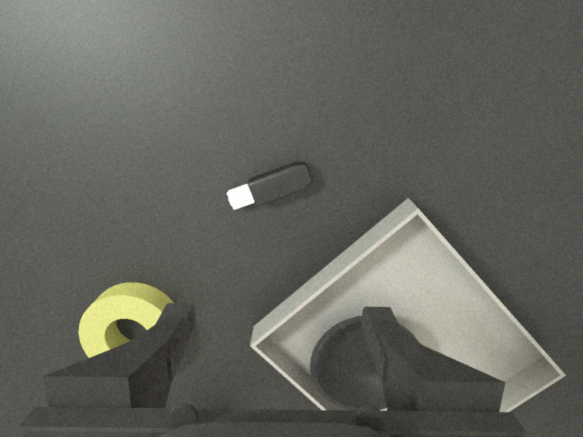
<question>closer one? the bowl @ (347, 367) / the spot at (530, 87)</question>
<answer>spot at (530, 87)</answer>
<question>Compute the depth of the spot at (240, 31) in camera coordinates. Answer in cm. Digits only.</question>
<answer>24.3</answer>
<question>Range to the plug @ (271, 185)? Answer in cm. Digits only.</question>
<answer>25.6</answer>
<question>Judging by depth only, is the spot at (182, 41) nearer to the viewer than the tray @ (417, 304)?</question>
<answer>yes</answer>
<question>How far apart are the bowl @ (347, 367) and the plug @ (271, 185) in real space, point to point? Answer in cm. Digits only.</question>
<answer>14.9</answer>
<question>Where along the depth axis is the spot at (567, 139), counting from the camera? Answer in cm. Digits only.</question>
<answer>25.8</answer>
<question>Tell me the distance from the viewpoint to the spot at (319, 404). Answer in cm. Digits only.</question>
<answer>29.5</answer>
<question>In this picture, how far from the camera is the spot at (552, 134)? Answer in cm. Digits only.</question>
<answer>25.7</answer>
